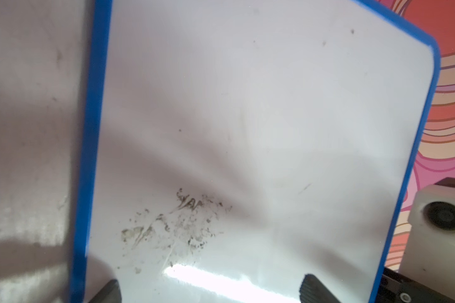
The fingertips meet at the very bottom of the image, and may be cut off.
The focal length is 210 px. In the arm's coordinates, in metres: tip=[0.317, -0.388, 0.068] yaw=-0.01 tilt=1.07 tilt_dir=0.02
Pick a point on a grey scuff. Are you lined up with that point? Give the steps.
Grey scuff: pixel (178, 222)
Where the gripper would land if lowered straight down: (149, 264)
Error right in the picture ≈ 0.017 m
Error up in the picture ≈ 0.016 m
Picture right, in the arm's axes = (cos(yaw), sin(yaw)) = (cos(-0.01), sin(-0.01)) = (1.000, -0.010)
Picture up, in the arm's axes = (-sin(yaw), cos(yaw)) = (0.010, 1.000)
Move = error right · picture right + error up · picture up = 0.017 · (1.000, -0.010) + 0.016 · (0.010, 1.000) = (0.017, 0.016) m
Goal = tip + move = (0.317, -0.388) + (0.017, 0.016) = (0.334, -0.372) m
Length of the move = √(0.017² + 0.016²) = 0.023 m
Lined up (within 0.02 m)? 0.023 ≥ 0.02, so no
